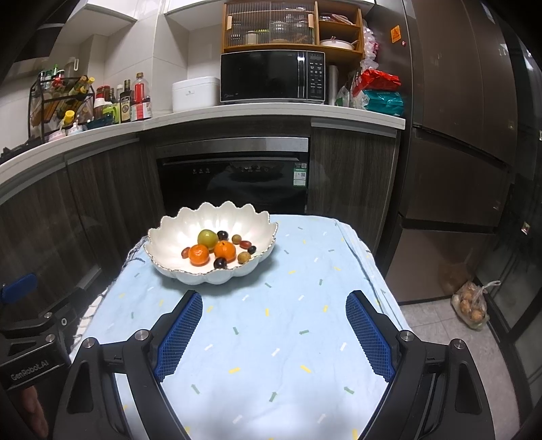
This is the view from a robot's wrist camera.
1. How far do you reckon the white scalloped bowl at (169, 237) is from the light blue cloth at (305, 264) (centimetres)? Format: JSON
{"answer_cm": 31.8}
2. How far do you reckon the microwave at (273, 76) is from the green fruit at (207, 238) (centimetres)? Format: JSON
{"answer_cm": 70.6}
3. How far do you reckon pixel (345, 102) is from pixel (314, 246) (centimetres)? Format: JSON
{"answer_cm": 74.9}
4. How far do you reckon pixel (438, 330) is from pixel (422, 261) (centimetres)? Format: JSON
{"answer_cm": 38.7}
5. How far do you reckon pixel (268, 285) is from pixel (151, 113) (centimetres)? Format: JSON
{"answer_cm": 88.1}
